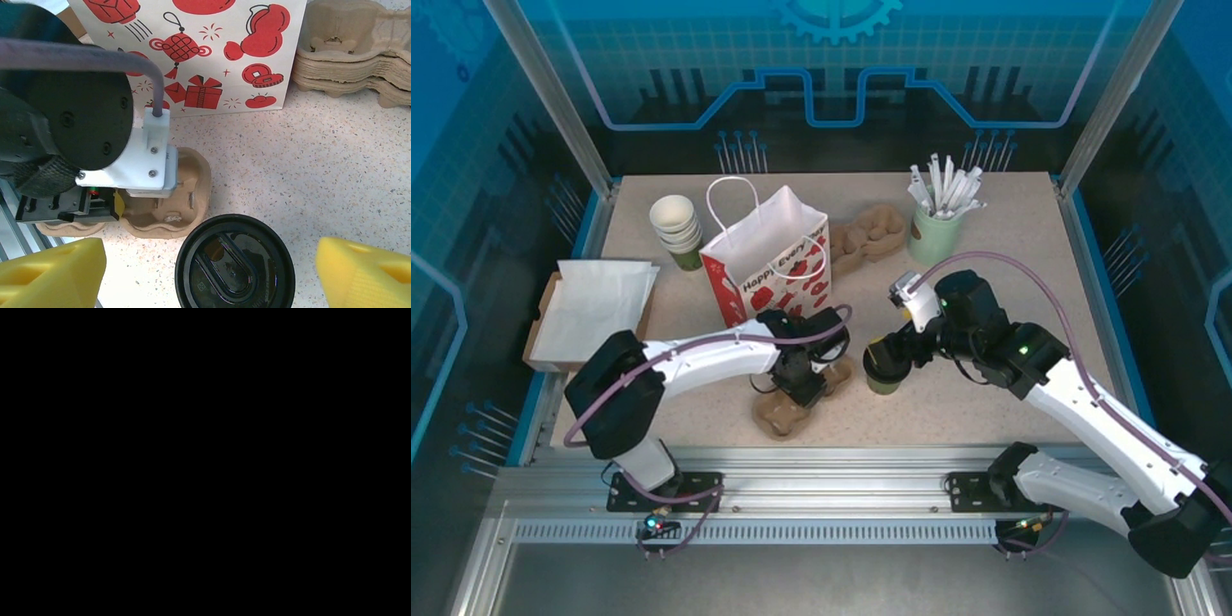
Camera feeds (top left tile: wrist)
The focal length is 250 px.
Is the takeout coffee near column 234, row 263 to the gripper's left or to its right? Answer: right
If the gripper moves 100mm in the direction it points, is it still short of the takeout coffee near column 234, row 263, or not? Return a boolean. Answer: false
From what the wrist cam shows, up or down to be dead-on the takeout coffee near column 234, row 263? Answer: down
